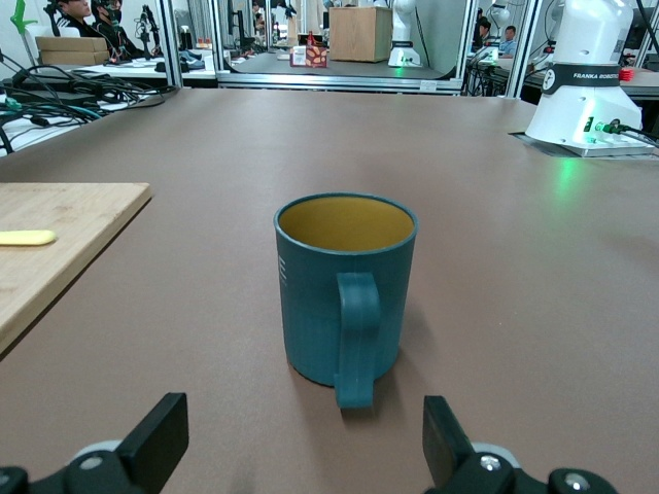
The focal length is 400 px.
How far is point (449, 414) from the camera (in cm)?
13.2
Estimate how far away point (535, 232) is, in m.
0.439
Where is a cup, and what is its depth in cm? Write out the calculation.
Position in the image: (344, 242)
Opposite edges: (319, 383), (351, 192)
Size in the image = √((351 − 319)² + (383 − 192)²) = 194 px
True size ≈ 11.9 cm
Depth = focal length × true size / size in the image = 400 × 11.9 / 194 = 24.5 cm
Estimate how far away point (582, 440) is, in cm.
21.0
